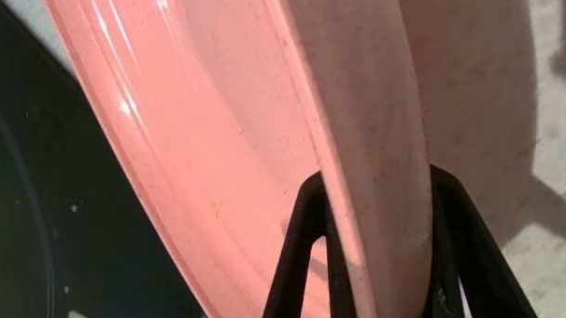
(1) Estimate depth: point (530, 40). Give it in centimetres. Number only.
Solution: 14.7
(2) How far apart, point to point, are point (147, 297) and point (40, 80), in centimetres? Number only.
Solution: 13.6
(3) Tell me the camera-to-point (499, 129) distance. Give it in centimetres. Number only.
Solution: 15.6
